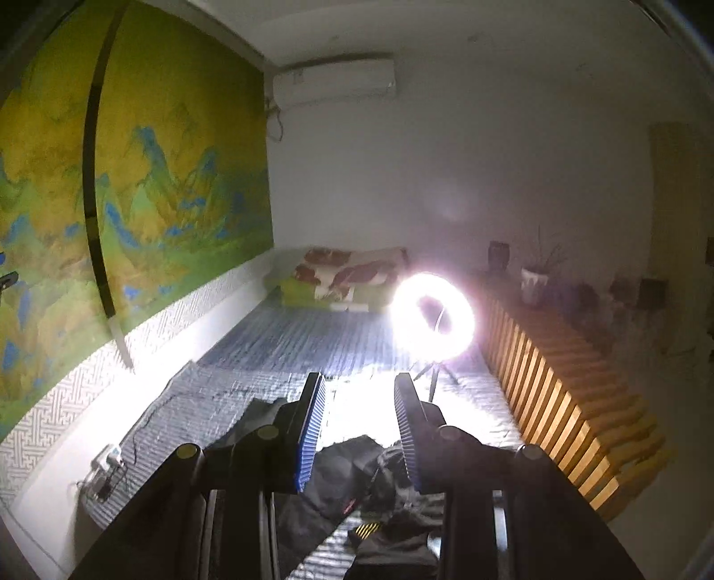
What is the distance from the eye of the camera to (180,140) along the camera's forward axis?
0.929 metres

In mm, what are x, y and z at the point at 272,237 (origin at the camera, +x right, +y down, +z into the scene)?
(-713, -596, 2141)

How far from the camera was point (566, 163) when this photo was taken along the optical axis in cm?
153.8

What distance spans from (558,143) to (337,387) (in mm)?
2375

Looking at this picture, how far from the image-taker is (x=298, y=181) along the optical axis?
1972mm

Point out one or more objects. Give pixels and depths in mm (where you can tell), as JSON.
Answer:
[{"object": "dark pants", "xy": [343, 472], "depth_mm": 645}, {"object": "striped bed cover", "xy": [312, 344], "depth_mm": 1397}, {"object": "air conditioner", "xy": [334, 82], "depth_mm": 1513}, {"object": "slatted wooden partition", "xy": [558, 401], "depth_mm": 544}, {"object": "power strip", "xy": [107, 462]}, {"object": "lit ring light", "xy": [432, 317]}]

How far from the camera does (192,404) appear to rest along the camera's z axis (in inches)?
37.16

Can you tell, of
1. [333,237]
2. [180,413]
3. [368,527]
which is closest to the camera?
[368,527]

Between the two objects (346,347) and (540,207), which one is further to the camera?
(540,207)

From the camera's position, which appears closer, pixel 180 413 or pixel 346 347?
pixel 180 413

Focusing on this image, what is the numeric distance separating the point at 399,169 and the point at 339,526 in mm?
2060

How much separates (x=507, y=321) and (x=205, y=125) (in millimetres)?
1733

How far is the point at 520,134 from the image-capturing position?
1548mm

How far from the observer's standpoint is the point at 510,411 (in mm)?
822

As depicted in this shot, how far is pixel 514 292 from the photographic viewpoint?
1126 mm

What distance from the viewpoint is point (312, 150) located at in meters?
1.861

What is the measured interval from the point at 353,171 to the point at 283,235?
0.760m

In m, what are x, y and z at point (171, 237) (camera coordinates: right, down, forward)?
(-0.851, -0.327, 1.011)
